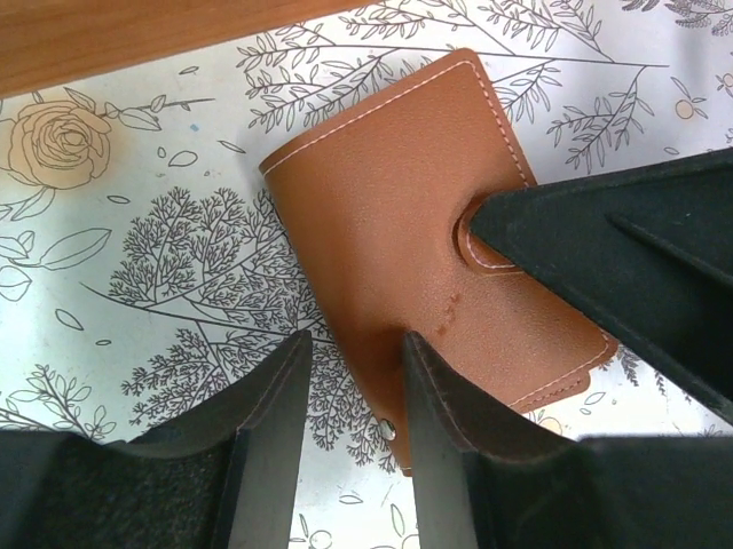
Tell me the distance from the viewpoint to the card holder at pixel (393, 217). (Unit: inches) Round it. 6 inches
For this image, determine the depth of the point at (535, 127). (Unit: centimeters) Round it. 18 centimeters
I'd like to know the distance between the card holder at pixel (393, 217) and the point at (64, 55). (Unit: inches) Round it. 4 inches
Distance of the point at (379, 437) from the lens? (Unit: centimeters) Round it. 16 centimeters
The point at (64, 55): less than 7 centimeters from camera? No
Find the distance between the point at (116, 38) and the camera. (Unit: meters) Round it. 0.14 meters
